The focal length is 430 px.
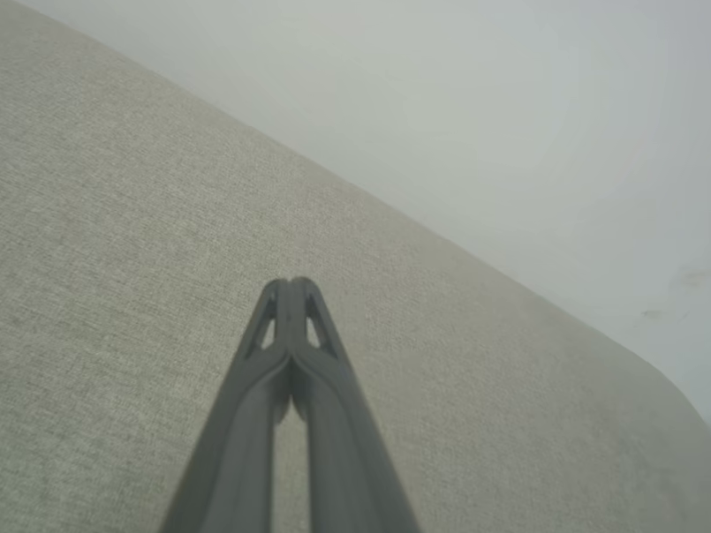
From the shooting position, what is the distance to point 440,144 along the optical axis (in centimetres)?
63.6

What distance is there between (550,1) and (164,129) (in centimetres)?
48.1

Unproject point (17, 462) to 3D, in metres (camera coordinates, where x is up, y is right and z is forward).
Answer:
(-0.070, -0.119, 0.138)

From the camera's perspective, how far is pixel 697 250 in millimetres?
757

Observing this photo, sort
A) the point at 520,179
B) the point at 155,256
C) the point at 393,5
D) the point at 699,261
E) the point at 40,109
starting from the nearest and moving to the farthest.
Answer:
the point at 155,256
the point at 40,109
the point at 393,5
the point at 520,179
the point at 699,261

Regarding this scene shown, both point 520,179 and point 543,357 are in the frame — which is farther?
point 520,179

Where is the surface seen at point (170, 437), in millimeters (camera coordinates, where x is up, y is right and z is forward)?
(-72, -78, 175)

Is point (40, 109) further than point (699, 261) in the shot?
No

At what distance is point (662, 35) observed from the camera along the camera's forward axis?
22.04 inches

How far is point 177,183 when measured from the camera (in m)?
0.289

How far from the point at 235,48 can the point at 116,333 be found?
19.05 inches

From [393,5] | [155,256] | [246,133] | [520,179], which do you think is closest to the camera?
[155,256]

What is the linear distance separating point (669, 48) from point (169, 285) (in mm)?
665

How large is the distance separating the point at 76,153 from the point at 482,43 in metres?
0.499

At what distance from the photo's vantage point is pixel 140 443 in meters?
0.167

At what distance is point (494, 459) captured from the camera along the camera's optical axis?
0.935ft

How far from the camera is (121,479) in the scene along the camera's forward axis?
0.511ft

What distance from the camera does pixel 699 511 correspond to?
0.400m

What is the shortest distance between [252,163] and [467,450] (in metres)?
0.276

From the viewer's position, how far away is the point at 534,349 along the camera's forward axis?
16.82 inches

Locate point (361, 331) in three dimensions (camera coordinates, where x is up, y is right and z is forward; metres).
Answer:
(-0.043, 0.004, 0.292)

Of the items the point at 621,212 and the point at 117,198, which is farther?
the point at 621,212

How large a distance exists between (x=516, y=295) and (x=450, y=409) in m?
0.247
